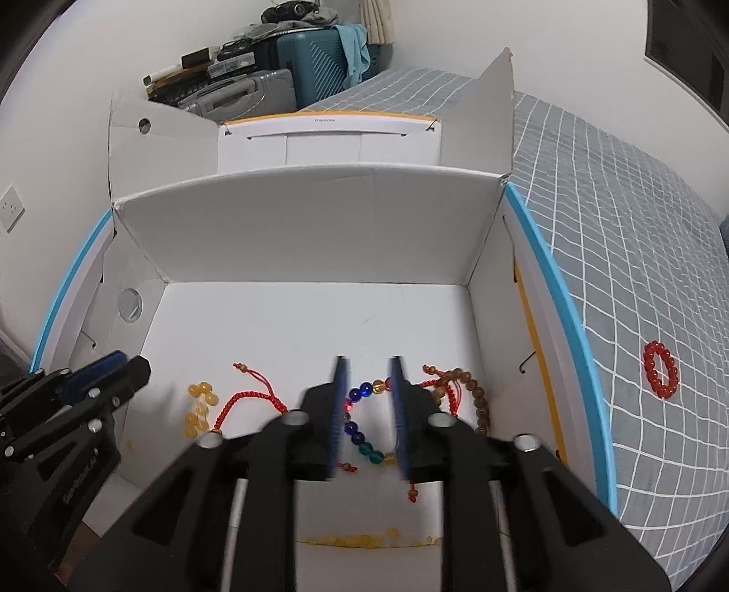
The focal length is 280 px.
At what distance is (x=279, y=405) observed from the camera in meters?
0.188

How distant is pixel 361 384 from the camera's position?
0.202m

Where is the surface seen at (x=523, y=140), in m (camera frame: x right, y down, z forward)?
(0.378, -0.391, 0.547)

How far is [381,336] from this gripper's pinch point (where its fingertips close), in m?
0.097

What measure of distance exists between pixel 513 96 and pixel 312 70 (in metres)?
0.768

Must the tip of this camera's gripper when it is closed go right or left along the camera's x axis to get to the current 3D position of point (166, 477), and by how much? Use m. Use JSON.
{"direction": "left", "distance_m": 0.054}

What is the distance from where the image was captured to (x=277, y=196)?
18.0 centimetres

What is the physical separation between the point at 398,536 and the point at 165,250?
309 millimetres

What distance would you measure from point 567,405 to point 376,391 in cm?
13.3

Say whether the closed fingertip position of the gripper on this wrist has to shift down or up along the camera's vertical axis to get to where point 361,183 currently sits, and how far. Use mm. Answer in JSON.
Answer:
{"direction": "up", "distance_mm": 110}

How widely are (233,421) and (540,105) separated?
1.091 meters

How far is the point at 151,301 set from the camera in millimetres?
228

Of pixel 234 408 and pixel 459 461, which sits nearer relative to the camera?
pixel 459 461

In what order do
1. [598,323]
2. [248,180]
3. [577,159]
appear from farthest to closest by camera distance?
[577,159] > [598,323] > [248,180]

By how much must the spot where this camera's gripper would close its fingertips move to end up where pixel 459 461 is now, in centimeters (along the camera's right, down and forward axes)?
(2.1, 0.5, -6.9)

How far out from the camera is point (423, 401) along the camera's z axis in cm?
9.1

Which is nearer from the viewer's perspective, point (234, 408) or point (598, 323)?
point (234, 408)

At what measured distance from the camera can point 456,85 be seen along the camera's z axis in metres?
0.713

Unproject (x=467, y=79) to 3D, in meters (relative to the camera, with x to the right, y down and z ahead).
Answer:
(0.343, -0.780, 0.739)

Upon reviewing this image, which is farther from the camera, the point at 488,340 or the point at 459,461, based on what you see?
the point at 488,340

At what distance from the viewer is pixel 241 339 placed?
8.78 inches

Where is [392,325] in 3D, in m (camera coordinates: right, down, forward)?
(0.017, 0.024, 0.232)

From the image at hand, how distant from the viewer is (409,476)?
0.065 m

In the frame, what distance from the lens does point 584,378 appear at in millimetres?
88

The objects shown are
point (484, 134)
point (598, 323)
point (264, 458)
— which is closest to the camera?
point (264, 458)

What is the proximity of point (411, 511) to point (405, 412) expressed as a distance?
12.3cm

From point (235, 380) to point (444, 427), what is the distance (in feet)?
0.608
